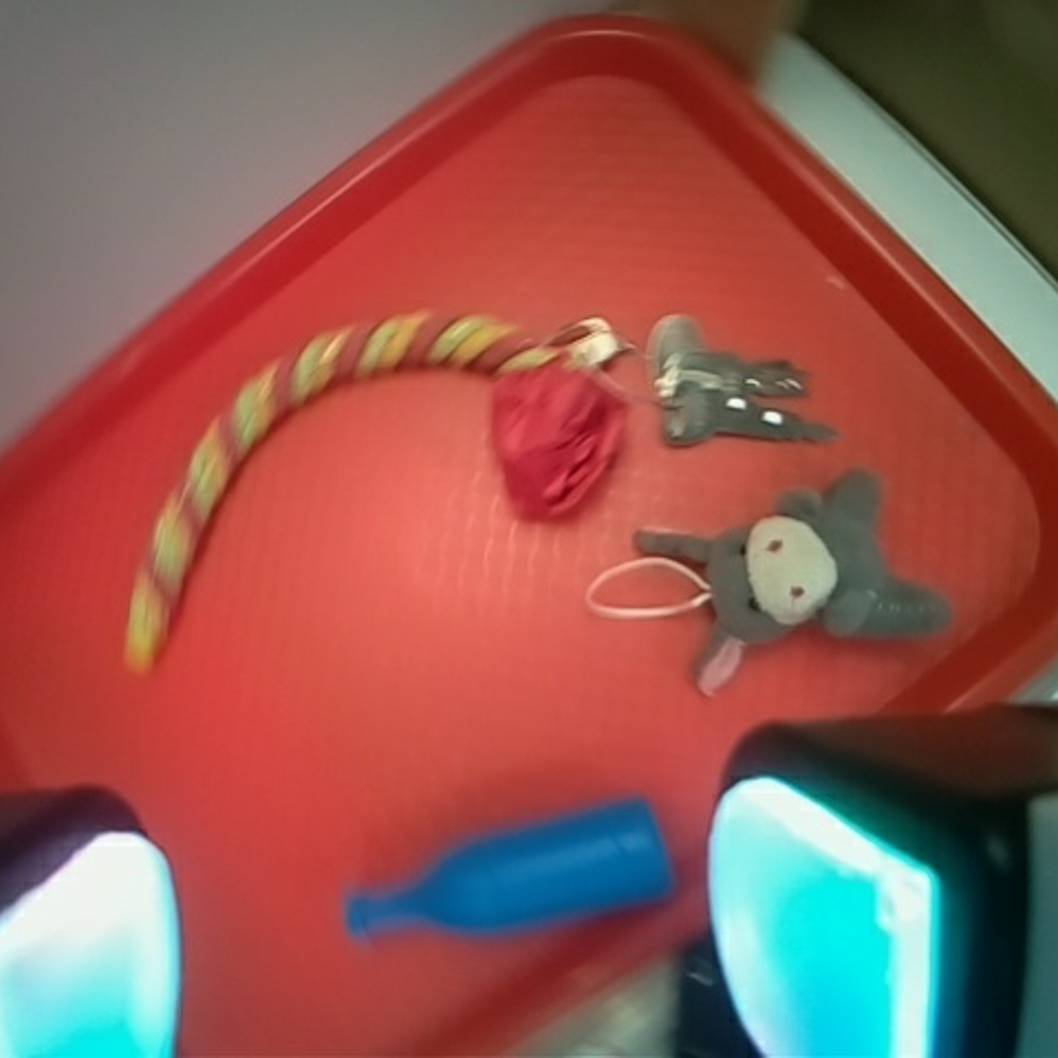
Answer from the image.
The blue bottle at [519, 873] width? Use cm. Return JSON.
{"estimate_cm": 3.2}
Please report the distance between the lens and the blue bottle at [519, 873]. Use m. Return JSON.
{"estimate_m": 0.231}
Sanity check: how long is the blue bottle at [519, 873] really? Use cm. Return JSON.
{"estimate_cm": 11.5}
